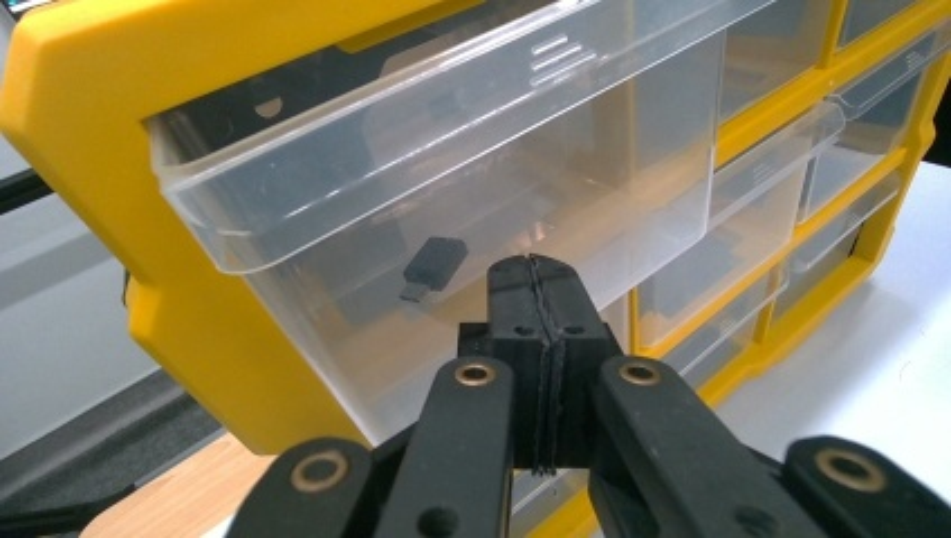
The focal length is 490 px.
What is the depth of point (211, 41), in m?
0.079
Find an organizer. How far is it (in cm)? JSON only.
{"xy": [756, 184], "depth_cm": 19.5}
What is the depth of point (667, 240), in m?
0.182
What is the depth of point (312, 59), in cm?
9.2
